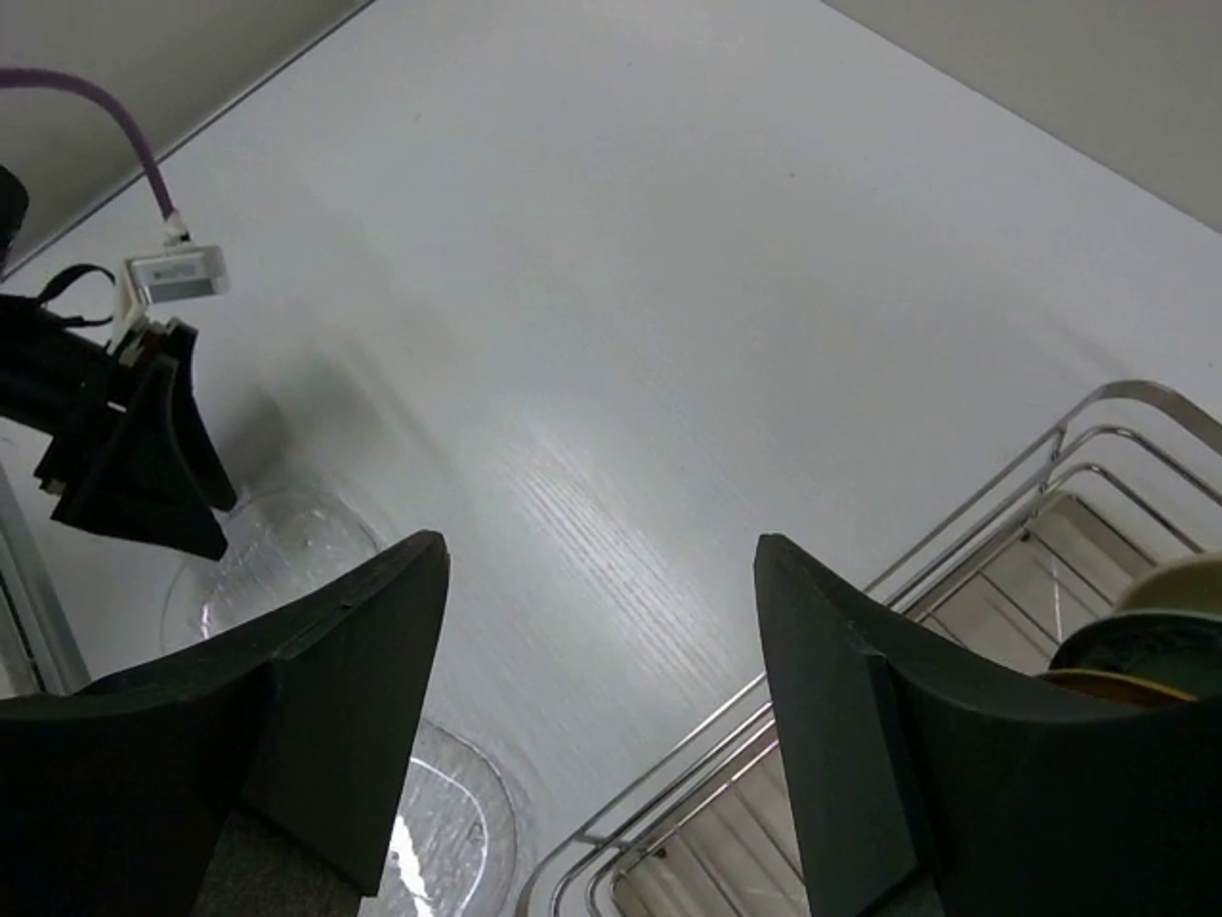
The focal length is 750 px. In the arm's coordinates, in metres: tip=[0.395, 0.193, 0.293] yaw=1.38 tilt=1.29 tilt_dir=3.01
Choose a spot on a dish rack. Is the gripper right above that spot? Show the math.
Dish rack: at (1117, 459)
Going straight down, the gripper lands at: (714, 693)
Gap right in the picture ≈ 0.222 m
Gap up in the picture ≈ 0.116 m
Picture right, in the arm's axes = (cos(yaw), sin(yaw)) = (cos(1.38), sin(1.38)) = (0.190, 0.982)
Picture up, in the arm's axes = (-sin(yaw), cos(yaw)) = (-0.982, 0.190)
Move = gap right × picture right + gap up × picture up = 0.222 × (0.190, 0.982) + 0.116 × (-0.982, 0.190) = (-0.072, 0.240) m
Target = tip + move = (0.395, 0.193) + (-0.072, 0.240) = (0.323, 0.433) m
Distance to move = √((-0.072)² + 0.240²) = 0.251 m
Lined up (within 0.02 m)? 0.251 ≥ 0.02, so no
